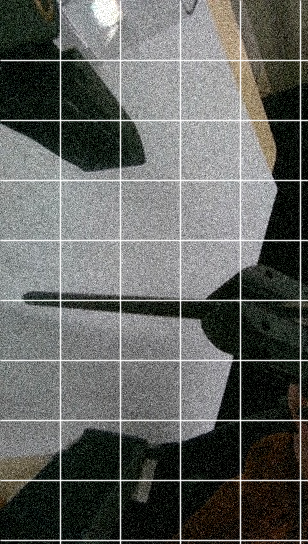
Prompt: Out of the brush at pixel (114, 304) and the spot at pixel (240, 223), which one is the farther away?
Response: the spot at pixel (240, 223)

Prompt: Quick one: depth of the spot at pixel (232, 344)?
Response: 8.9 cm

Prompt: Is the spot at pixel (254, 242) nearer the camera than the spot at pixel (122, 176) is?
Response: no

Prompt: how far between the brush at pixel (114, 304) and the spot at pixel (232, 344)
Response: 5.4 cm

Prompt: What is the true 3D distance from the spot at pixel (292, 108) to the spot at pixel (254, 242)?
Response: 101.9 cm

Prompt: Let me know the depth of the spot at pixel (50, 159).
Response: 20.2 cm

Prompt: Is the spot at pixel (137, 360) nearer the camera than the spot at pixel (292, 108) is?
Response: yes

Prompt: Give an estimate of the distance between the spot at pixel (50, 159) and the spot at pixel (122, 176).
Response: 7.1 cm

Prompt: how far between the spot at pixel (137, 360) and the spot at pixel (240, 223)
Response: 28.8 cm

